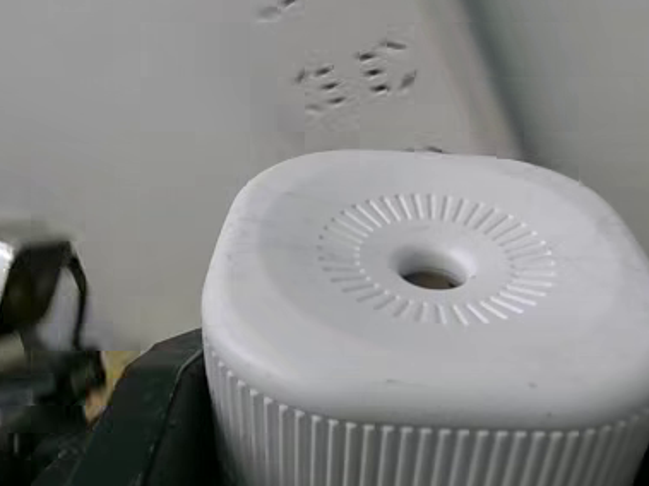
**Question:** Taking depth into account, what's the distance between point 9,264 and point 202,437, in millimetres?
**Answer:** About 198 mm

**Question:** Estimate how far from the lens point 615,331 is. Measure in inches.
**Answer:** About 2.8 in

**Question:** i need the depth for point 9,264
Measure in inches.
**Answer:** About 9.9 in

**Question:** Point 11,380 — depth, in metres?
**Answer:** About 0.263 m

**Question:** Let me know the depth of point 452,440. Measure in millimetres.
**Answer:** About 65 mm

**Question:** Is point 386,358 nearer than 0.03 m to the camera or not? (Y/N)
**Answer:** N

